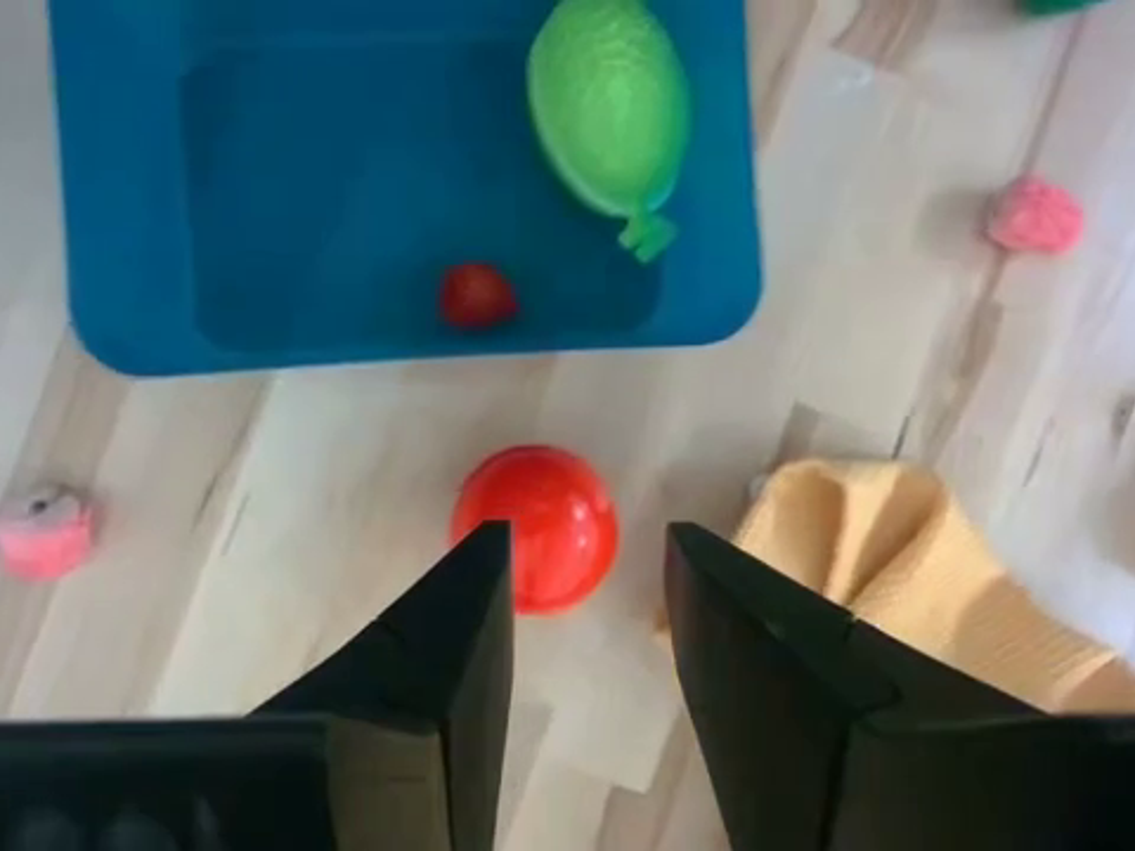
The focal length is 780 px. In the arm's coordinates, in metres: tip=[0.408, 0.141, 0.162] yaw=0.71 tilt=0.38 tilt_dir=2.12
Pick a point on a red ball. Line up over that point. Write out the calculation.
Red ball: at (537, 525)
Where the gripper would land: (542, 490)
Gap right in the picture ≈ -0.001 m
Gap up in the picture ≈ -0.011 m
Picture right, in the arm's axes = (cos(yaw), sin(yaw)) = (cos(0.71), sin(0.71)) = (0.758, 0.652)
Picture up, in the arm's axes = (-sin(yaw), cos(yaw)) = (-0.652, 0.758)
Move = gap right * picture right + gap up * picture up = -0.001 * (0.758, 0.652) + (-0.011) * (-0.652, 0.758) = (0.006, -0.009) m
Target = tip + move = (0.408, 0.141) + (0.006, -0.009) = (0.414, 0.132) m
Length of the move = sqrt(0.006^2 + (-0.009)^2) = 0.011 m
Already lined up (within 0.02 m)? 0.011 < 0.02, so yes
